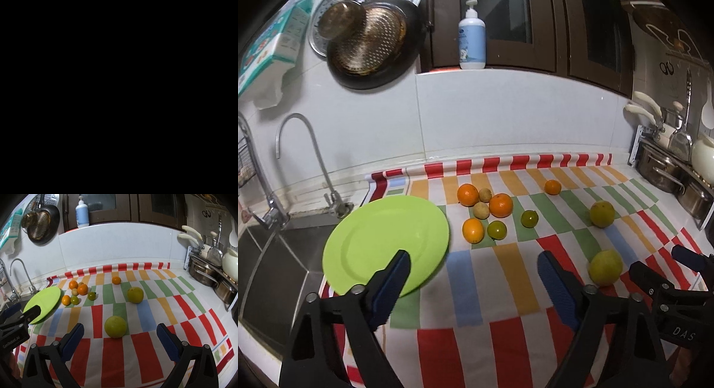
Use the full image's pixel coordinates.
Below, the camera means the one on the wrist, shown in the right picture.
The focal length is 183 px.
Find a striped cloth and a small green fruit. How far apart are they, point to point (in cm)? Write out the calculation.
Striped cloth: pixel (505, 298), depth ≈ 19.5 cm
Small green fruit: pixel (496, 229), depth ≈ 26.4 cm
Gap across the image ≈ 7.5 cm
Depth gap = 26.4 - 19.5 = 6.9 cm
Distance = √(gap across the image² + depth gap²) = √(7.5² + 6.9²) = 10.2 cm
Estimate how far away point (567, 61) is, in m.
0.363
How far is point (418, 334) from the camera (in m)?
0.158
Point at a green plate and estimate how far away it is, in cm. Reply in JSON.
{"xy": [380, 238], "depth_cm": 27.3}
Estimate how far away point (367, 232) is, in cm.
28.2
